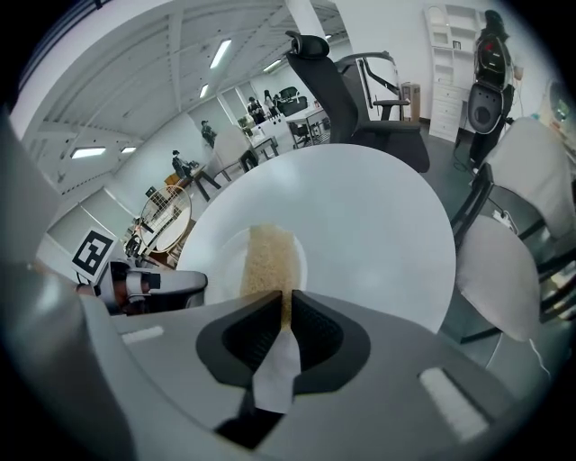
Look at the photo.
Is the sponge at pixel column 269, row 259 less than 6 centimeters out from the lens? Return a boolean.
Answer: False
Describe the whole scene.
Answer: A gripper with black fingers is at a round white table, where a tan, rectangular item sits over a white plate. Several chairs stand around the table in a large, bright room with white walls. Other tables and a few people or figures can be seen in the background.
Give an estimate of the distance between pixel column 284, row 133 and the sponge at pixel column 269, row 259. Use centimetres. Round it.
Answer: 456 centimeters.
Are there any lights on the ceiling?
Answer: Yes, several bright lights are fixed to the ceiling.
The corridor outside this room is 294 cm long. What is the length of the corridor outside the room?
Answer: 294 cm
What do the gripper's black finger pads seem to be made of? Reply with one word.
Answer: Rubber
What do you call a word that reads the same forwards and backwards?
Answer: A word that reads the same in both directions is called a palindrome.
